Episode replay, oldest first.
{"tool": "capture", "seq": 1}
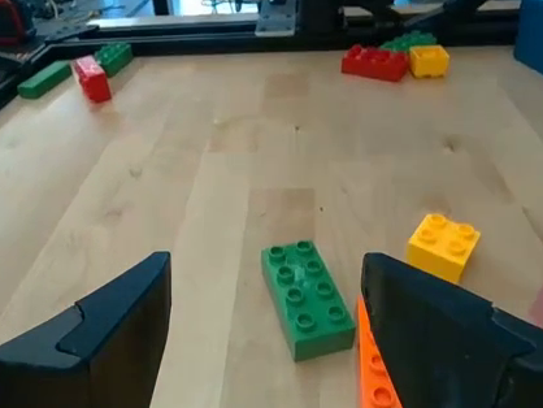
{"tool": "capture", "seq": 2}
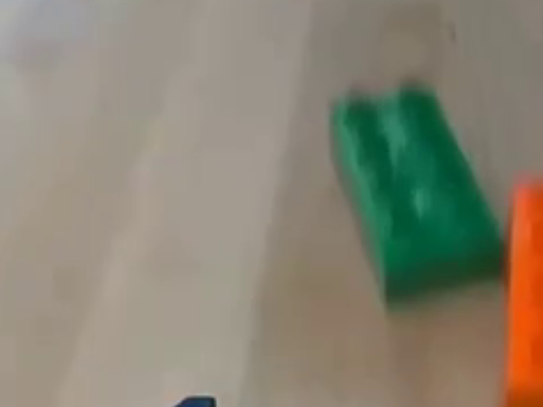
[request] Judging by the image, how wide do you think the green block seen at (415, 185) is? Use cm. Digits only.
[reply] 3.3
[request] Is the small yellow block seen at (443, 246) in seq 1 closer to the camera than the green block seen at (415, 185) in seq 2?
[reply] no
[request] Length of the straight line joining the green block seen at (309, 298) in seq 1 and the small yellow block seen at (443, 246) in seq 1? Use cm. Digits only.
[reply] 8.7
